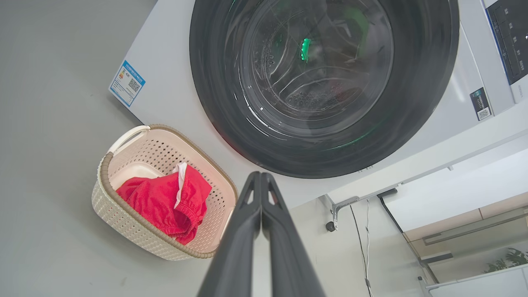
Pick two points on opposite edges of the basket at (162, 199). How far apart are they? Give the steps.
Actual span ≈ 22.4 cm
Edge pixels: (133, 242), (198, 148)
Span in the image = √((198 - 133)² + (242 - 148)²) = 114 px
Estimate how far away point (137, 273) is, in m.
0.363
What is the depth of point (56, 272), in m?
0.274
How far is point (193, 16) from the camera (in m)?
0.348
